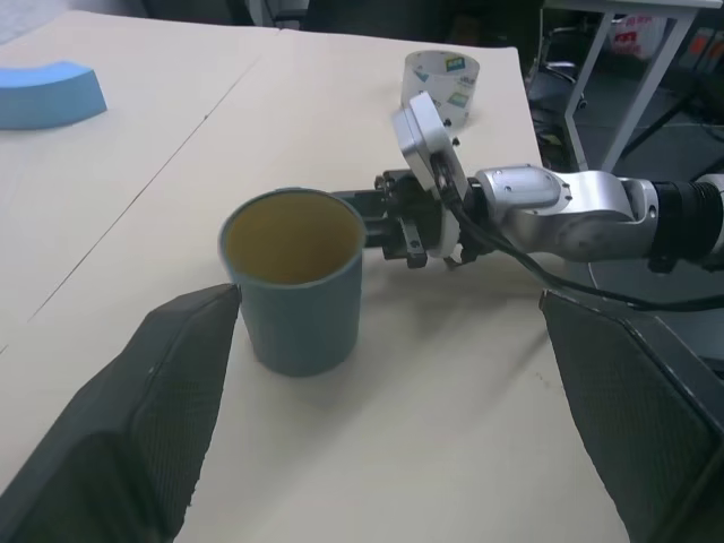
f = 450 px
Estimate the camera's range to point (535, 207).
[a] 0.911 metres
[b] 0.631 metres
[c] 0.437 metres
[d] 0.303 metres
d
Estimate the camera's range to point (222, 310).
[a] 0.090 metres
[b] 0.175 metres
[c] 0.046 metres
a
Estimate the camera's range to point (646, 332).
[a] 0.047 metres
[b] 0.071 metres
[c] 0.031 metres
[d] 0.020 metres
b
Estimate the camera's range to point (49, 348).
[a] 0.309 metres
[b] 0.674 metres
a
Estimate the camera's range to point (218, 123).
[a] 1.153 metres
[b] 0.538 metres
b
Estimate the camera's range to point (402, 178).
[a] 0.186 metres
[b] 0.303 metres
b
